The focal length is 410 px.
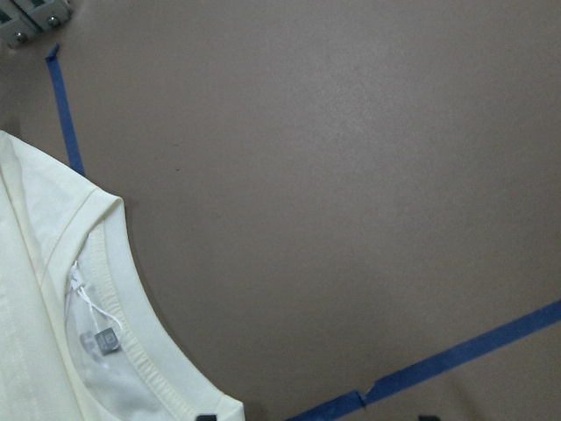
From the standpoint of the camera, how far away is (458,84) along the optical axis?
28.0cm

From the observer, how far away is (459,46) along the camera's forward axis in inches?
11.41

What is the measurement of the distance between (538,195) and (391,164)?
0.293ft

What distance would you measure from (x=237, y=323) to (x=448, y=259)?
0.443 feet

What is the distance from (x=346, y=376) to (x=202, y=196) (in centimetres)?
15.2

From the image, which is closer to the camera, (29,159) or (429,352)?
(429,352)

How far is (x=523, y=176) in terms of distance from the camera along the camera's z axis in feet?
0.83

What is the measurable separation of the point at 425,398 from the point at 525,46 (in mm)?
242

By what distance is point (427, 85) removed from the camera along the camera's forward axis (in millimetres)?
284

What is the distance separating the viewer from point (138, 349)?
0.845ft

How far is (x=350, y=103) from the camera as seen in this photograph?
0.29m

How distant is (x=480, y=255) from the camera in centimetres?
24.1

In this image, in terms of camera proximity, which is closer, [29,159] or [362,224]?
[362,224]

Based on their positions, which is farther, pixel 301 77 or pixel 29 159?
pixel 29 159

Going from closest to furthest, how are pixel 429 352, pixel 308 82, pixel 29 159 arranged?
pixel 429 352 < pixel 308 82 < pixel 29 159

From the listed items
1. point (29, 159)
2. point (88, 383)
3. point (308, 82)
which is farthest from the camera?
point (29, 159)

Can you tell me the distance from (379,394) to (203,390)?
0.10 metres

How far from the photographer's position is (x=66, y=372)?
0.858 ft

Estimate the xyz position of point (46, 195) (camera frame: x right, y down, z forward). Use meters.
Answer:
(-0.181, -0.011, 0.311)

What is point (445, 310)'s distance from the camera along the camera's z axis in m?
0.23

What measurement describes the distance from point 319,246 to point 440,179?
0.293ft

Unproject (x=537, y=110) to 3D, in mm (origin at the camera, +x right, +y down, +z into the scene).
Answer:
(167, -64, 264)

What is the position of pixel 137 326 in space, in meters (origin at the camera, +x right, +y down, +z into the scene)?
(-0.094, 0.076, 0.263)
